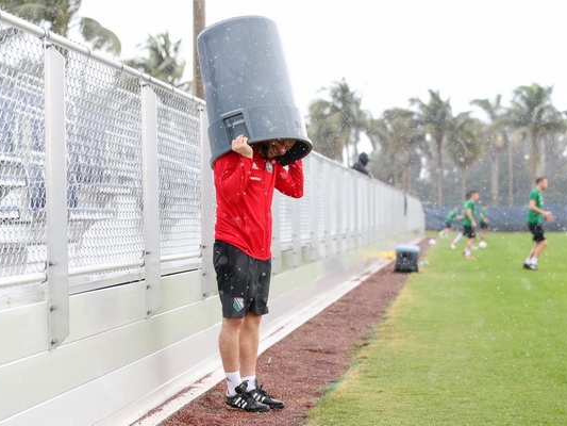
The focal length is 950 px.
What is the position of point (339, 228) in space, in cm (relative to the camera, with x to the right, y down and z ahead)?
(107, 29, 1809)

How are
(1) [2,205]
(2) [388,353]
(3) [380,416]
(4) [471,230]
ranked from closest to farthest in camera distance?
(1) [2,205]
(3) [380,416]
(2) [388,353]
(4) [471,230]

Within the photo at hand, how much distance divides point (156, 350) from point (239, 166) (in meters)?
1.44

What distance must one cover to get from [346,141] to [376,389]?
2867 inches

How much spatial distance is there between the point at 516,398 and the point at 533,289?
366 inches

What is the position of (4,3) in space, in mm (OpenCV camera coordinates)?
(-10781, -8086, 36886)

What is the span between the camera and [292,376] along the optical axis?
24.2 ft

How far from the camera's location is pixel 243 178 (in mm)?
5642

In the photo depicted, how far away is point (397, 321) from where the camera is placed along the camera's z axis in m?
11.1

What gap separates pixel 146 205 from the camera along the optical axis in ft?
20.4

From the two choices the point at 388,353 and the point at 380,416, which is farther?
the point at 388,353

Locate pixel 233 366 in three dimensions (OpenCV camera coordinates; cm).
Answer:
(-32, 97, 602)

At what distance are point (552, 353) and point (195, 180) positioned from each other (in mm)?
3416

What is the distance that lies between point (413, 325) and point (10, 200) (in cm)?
699

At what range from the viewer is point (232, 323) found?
5927mm

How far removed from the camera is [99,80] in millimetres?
5598

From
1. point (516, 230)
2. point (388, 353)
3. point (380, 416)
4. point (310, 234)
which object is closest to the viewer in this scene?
point (380, 416)

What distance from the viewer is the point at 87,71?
212 inches

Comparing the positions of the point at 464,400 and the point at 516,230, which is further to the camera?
the point at 516,230

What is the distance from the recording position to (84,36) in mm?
40846

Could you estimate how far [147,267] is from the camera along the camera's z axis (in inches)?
244

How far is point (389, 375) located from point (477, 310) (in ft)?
16.6

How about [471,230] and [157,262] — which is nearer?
[157,262]
